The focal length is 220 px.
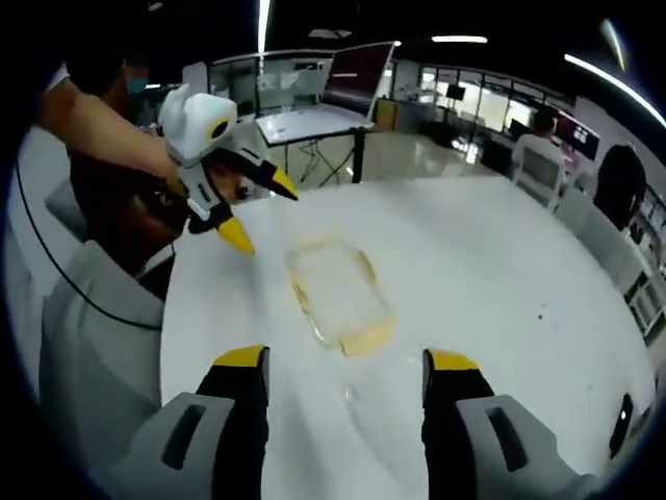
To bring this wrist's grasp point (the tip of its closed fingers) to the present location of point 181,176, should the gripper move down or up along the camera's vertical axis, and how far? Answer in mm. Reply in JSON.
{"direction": "up", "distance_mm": 139}

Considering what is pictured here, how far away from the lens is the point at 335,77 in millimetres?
562

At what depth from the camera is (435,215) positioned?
0.465 metres

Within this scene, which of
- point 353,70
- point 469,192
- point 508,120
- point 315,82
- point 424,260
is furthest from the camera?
point 315,82

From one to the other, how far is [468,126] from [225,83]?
5.352 metres

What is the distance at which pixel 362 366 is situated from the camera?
0.749ft

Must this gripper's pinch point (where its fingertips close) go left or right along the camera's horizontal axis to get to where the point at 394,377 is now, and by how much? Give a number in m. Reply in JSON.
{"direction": "right", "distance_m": 0.049}

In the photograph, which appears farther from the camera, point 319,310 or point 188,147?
point 319,310

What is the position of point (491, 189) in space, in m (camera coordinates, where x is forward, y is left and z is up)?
(0.638, -0.542, 0.232)

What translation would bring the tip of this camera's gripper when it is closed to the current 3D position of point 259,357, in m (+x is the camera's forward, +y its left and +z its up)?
(-0.035, 0.051, 0.005)

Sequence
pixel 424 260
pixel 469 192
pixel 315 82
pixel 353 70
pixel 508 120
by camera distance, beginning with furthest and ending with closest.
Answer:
pixel 315 82 > pixel 508 120 > pixel 469 192 > pixel 353 70 > pixel 424 260

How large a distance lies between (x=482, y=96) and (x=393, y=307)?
5455 millimetres

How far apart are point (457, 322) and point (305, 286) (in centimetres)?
22.3

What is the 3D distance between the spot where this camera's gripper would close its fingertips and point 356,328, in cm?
14.2

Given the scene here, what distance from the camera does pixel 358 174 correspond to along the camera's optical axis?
0.782m

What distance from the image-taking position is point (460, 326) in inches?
10.42

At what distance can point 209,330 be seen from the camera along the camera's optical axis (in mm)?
244

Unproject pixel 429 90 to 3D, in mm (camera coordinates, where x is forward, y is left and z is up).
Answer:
(3775, -2029, 3776)

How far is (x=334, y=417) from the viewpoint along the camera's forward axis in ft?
0.601

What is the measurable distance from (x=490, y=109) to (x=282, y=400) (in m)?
5.543

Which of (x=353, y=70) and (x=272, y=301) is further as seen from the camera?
(x=353, y=70)

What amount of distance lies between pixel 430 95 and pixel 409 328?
5539 mm

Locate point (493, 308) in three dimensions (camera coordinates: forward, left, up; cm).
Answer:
(28.3, -24.3, -8.9)

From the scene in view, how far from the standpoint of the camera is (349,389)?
0.208 meters

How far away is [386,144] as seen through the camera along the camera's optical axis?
138.40 inches

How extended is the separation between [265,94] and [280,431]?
18.109 ft
